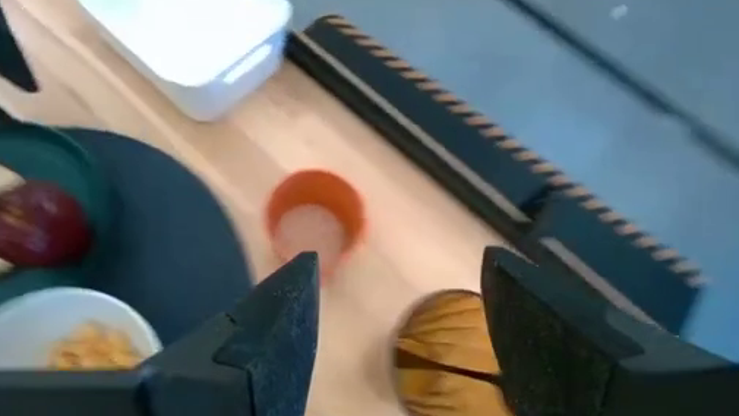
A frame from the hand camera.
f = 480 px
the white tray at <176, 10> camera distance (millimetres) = 477
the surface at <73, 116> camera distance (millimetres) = 463
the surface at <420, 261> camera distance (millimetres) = 473
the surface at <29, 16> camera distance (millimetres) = 494
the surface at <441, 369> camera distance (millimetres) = 292
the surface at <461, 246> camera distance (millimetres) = 486
